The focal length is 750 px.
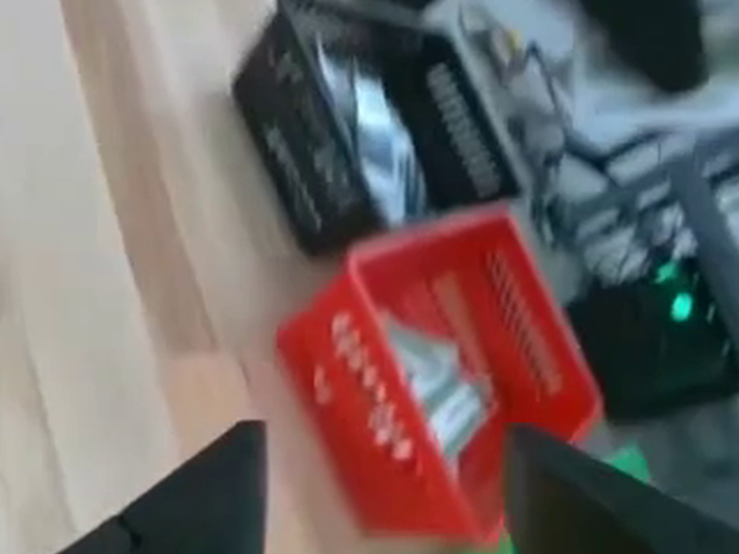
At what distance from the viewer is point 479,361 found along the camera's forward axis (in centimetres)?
39.6

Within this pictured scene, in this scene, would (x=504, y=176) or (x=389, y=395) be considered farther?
(x=504, y=176)

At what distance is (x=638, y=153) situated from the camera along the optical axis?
337.5 cm

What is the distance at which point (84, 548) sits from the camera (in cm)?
6.5

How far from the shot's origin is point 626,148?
3395 mm

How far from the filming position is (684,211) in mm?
2919

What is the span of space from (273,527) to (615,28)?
0.19 meters

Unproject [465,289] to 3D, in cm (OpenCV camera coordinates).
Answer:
(4.9, 0.7, 39.7)

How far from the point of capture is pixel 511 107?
327.7 cm

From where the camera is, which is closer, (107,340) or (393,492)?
(107,340)

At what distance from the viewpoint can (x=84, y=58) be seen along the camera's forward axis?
28.2 cm

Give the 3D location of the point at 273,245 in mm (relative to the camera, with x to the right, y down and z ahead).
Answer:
(-42, -13, 323)

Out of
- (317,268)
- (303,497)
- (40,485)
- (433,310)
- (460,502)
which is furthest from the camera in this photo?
(433,310)

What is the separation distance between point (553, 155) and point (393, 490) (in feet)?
10.67

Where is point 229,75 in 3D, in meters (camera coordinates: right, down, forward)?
(-0.065, -0.093, 0.349)

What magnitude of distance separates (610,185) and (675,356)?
2.753ft

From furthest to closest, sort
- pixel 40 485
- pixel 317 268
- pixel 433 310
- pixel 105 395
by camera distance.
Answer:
1. pixel 433 310
2. pixel 317 268
3. pixel 105 395
4. pixel 40 485

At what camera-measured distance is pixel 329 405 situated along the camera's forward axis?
284 mm

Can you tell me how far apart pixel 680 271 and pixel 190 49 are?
270.6cm

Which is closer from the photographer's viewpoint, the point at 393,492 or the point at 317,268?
the point at 393,492

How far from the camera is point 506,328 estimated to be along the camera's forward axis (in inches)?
15.27

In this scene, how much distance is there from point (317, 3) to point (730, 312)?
2635 mm

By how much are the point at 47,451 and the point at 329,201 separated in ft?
0.51
